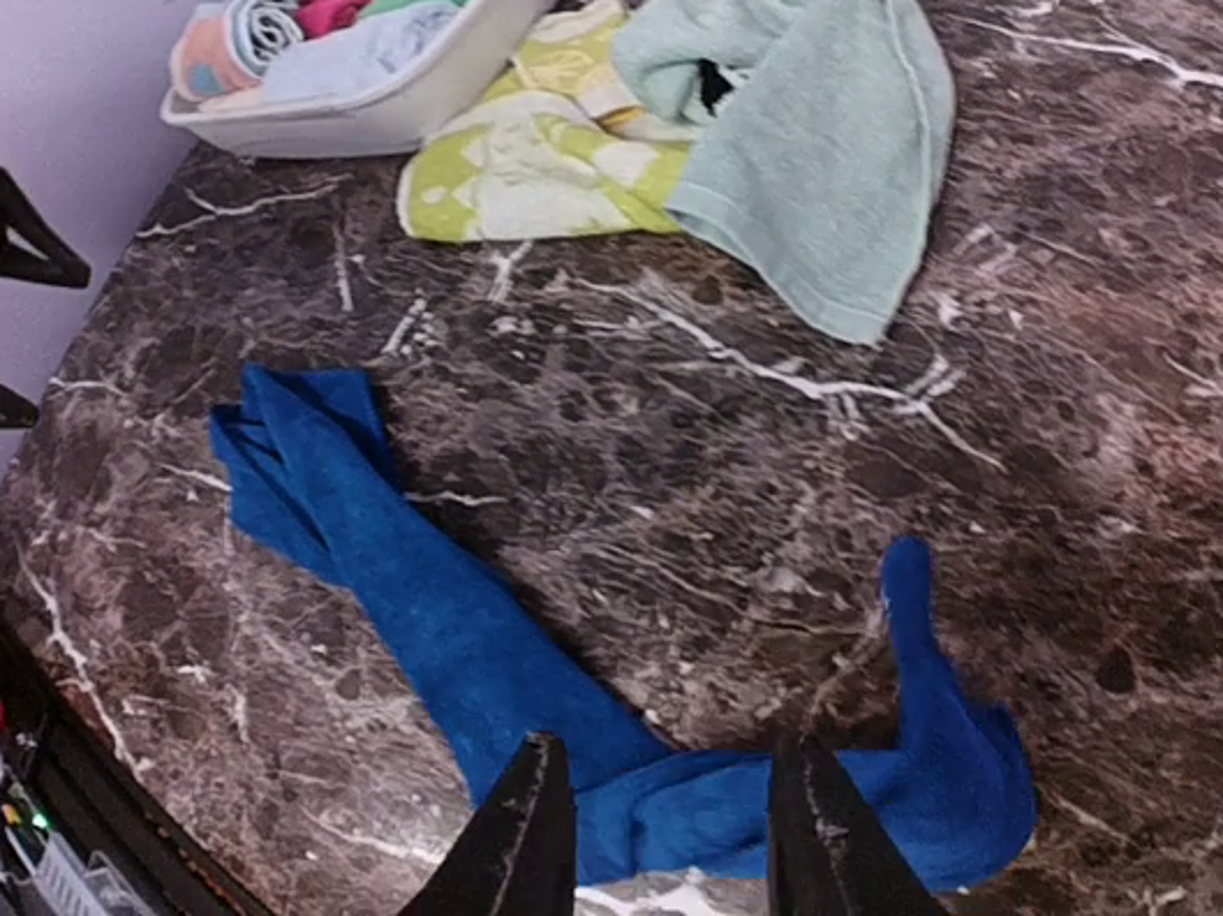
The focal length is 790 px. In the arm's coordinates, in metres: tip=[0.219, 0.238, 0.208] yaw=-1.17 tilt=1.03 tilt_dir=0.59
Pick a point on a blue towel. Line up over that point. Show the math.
Blue towel: pixel (306, 454)
Spot straight below the gripper: (842, 780)
Error right in the image ≈ -0.250 m
Error up in the image ≈ 0.154 m
Image right, in the arm's axes = (cos(yaw), sin(yaw)) = (cos(-1.17), sin(-1.17)) = (0.390, -0.921)
Image up, in the arm's axes = (-sin(yaw), cos(yaw)) = (0.921, 0.390)
Move = error right * image right + error up * image up = -0.250 * (0.390, -0.921) + 0.154 * (0.921, 0.390) = (0.044, 0.290) m
New position = tip + move = (0.219, 0.238) + (0.044, 0.290) = (0.263, 0.528) m
Distance to move = sqrt(0.044^2 + 0.290^2) = 0.293 m
Lined up to begin with (within 0.02 m)? 0.293 >= 0.02, so no
